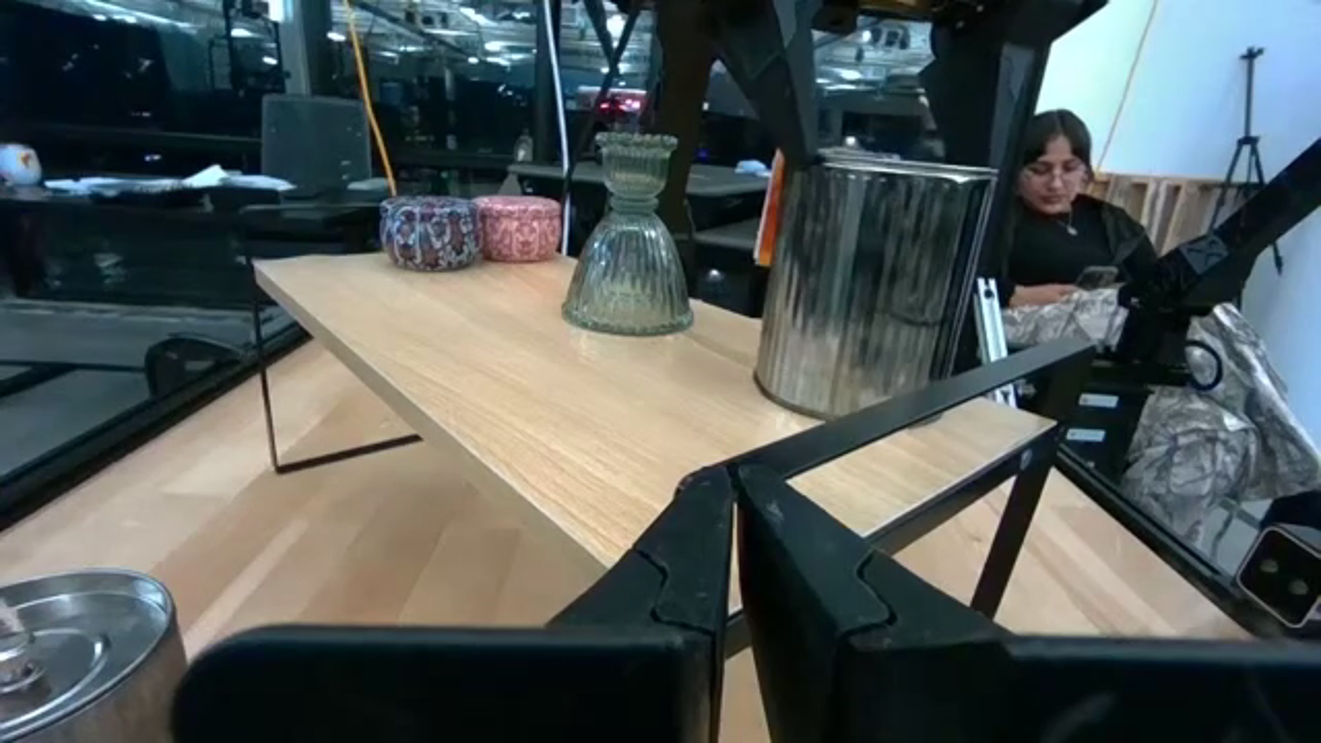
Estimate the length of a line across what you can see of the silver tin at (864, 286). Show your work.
Actual size ≈ 6.8 cm
Endpoints: (770, 272), (966, 303)
Size in the image = √((966 - 770)² + (303 - 272)²) = 198 px
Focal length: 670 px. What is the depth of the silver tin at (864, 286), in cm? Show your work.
Distance from the camera = focal length × actual size / size in the image = 670 × 6.8 / 198 = 23.0 cm
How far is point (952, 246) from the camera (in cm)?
22.0
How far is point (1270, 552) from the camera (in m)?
0.378
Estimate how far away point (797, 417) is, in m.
0.243
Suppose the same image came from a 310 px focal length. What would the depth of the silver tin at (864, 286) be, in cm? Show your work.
Distance from the camera = focal length × actual size / size in the image = 310 × 6.8 / 198 = 10.6 cm
